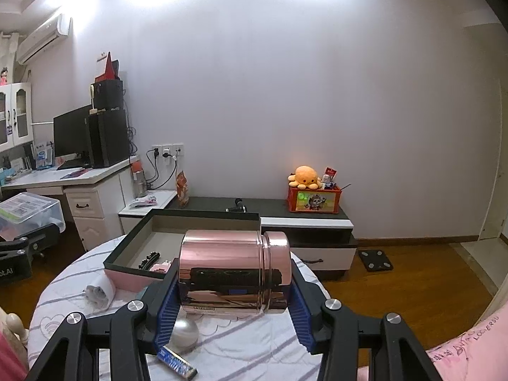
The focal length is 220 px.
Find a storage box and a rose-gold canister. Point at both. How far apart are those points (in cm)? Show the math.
Storage box: at (322, 200), depth: about 128.0 cm
Rose-gold canister: at (231, 272), depth: about 9.2 cm
Difference across the image: about 56.4 cm
Depth difference = 128.0 - 9.2 = 118.8 cm
Total distance = sqrt(difference across the image^2 + depth difference^2) = sqrt(56.4^2 + 118.8^2) = 131.5 cm
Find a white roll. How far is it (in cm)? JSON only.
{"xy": [99, 291], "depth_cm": 30.6}
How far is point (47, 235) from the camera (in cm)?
13.6
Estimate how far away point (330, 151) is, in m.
1.351
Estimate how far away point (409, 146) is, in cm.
121.8
